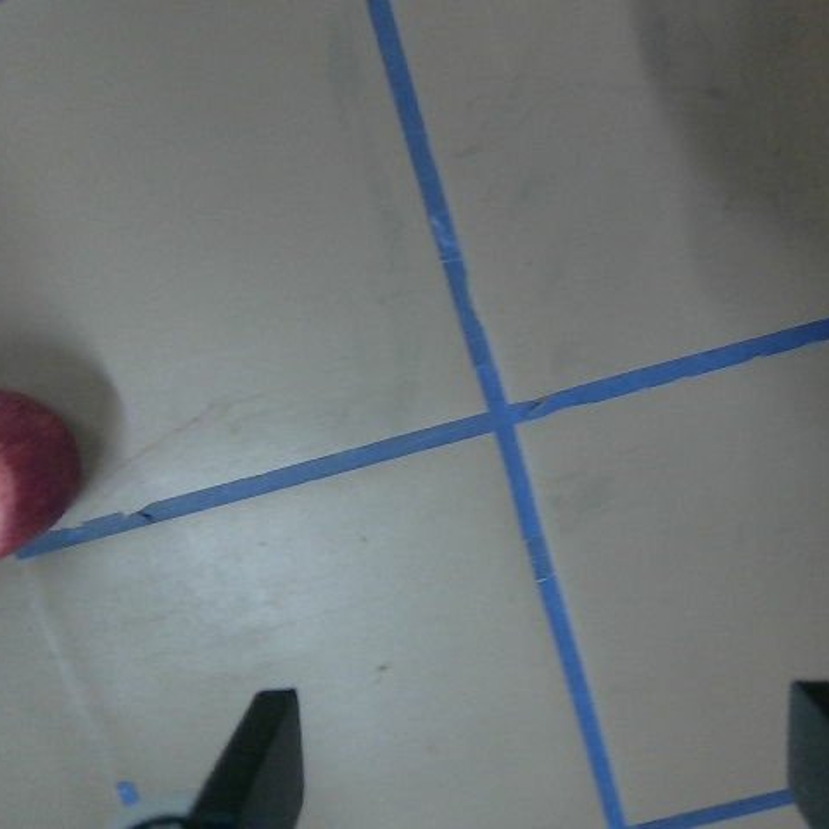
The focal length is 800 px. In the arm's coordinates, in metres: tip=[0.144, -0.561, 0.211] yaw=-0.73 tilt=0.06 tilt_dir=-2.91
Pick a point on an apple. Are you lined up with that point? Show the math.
Apple: at (2, 465)
Where the gripper would land: (522, 460)
Gap right in the picture ≈ -0.215 m
Gap up in the picture ≈ 0.014 m
Picture right, in the arm's axes = (cos(yaw), sin(yaw)) = (cos(-0.73), sin(-0.73)) = (0.745, -0.667)
Picture up, in the arm's axes = (-sin(yaw), cos(yaw)) = (0.667, 0.745)
Move = gap right * picture right + gap up * picture up = -0.215 * (0.745, -0.667) + 0.014 * (0.667, 0.745) = (-0.151, 0.154) m
New position = tip + move = (0.144, -0.561) + (-0.151, 0.154) = (-0.007, -0.407) m
Distance to move = sqrt((-0.151)^2 + 0.154^2) = 0.216 m
Lined up (within 0.02 m)? 0.216 >= 0.02, so no
